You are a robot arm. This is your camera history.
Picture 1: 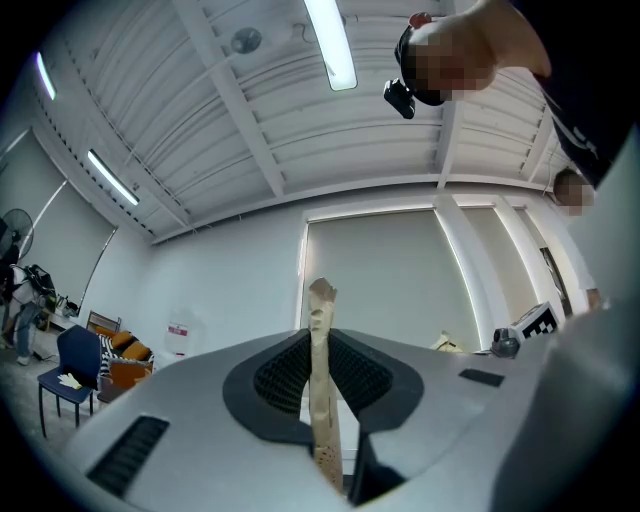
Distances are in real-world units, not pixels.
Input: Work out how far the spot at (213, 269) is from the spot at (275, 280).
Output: 1.01 meters
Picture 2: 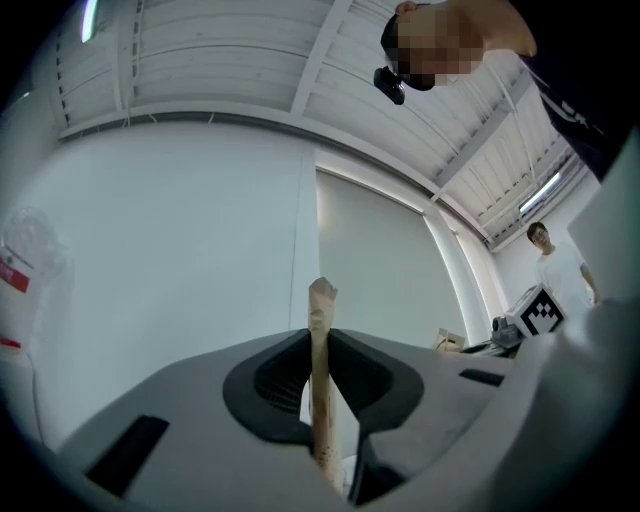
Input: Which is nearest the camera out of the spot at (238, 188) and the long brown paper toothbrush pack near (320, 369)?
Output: the long brown paper toothbrush pack near (320, 369)
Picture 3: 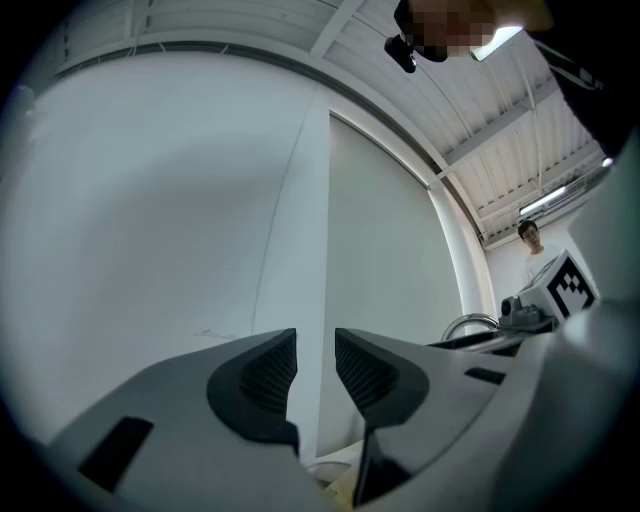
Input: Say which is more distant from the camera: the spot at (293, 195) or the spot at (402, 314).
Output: the spot at (402, 314)
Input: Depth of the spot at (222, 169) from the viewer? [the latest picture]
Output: 0.22 meters
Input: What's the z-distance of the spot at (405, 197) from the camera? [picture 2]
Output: 1.65 meters
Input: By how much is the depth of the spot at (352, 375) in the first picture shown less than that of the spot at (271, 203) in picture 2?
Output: 0.58 meters
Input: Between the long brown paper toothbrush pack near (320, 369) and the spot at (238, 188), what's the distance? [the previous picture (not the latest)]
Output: 0.78 meters
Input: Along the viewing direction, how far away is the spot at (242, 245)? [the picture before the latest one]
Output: 0.50 meters
